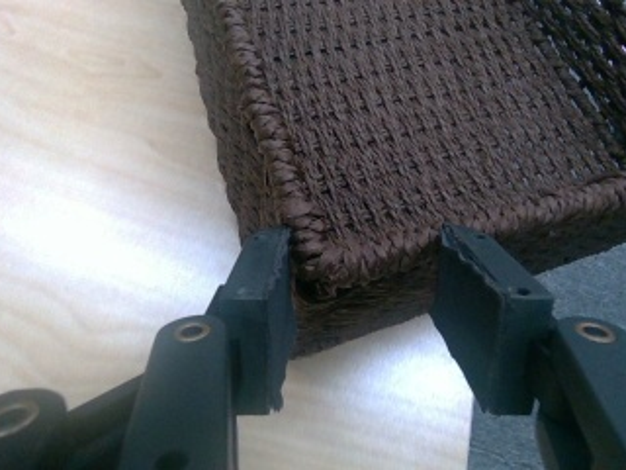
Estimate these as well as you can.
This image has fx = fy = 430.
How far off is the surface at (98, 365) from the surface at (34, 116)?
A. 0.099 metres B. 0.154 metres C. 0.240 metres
B
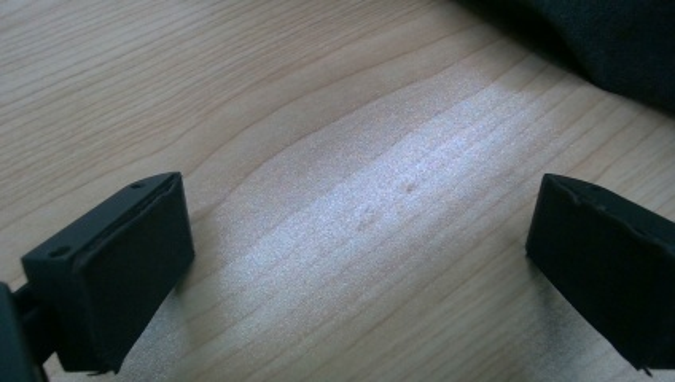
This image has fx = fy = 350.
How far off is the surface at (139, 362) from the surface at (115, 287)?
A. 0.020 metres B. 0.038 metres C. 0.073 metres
B
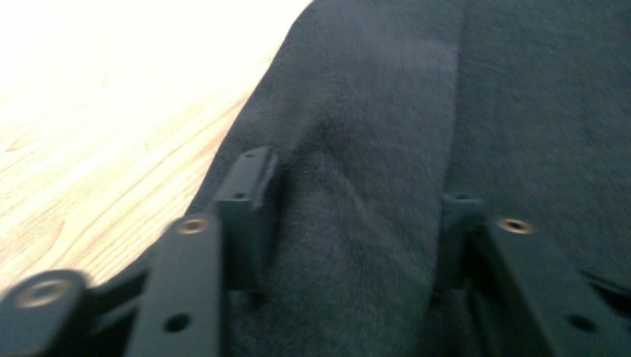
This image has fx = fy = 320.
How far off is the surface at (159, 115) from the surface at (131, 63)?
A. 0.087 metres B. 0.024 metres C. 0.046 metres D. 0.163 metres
C
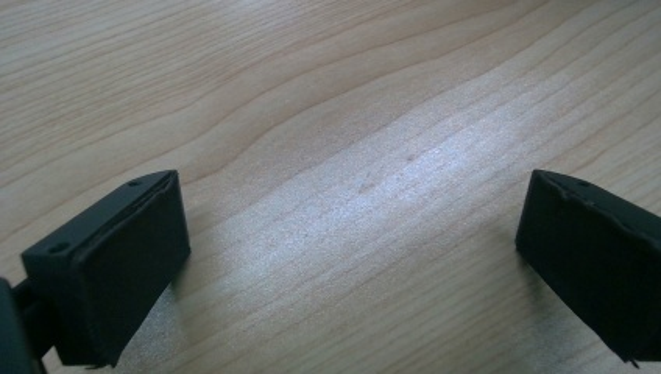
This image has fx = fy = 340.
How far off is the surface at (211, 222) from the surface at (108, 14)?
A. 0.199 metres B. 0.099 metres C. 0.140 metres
B
